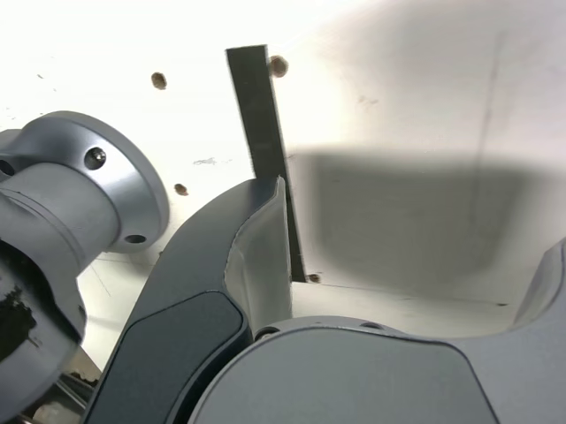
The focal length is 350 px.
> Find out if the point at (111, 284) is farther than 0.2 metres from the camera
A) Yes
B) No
A
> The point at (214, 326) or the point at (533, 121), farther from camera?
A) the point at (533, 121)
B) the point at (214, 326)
A
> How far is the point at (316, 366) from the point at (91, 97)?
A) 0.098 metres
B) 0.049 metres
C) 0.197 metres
C
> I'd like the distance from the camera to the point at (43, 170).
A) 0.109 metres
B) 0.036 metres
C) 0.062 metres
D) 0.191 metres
D
